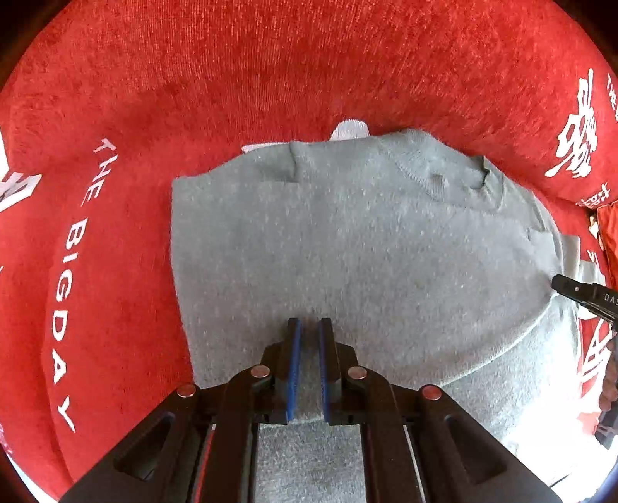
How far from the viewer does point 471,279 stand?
0.15 metres

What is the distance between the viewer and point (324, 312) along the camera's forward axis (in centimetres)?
12.7

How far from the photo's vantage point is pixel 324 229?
14.6 cm

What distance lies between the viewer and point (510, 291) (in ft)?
0.50

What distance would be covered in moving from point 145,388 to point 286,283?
0.393 feet

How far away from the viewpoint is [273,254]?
5.37 inches

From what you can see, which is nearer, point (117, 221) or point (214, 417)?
point (214, 417)

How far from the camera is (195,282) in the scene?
12.5 centimetres

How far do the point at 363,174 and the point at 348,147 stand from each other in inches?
1.15

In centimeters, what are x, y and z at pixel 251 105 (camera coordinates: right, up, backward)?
(-4.5, 11.5, -16.1)

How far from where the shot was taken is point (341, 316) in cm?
12.7

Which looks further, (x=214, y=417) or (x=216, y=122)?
(x=216, y=122)

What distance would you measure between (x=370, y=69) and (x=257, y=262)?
15.2 cm

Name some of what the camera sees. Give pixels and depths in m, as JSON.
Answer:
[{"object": "red cloth", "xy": [270, 77], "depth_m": 0.136}, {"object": "small grey sweater", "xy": [348, 252], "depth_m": 0.143}]

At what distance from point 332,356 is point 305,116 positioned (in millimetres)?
178

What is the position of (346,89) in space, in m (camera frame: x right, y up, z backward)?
(0.027, 0.122, -0.150)

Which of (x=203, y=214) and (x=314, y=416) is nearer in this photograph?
(x=314, y=416)

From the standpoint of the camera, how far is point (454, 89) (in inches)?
5.16
